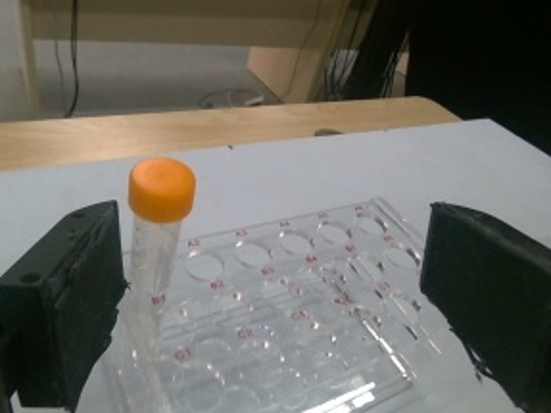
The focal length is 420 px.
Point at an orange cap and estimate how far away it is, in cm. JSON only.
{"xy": [160, 177], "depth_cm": 12.9}
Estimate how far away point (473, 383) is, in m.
0.24
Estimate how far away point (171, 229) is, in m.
0.14
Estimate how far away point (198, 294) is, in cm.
16.3
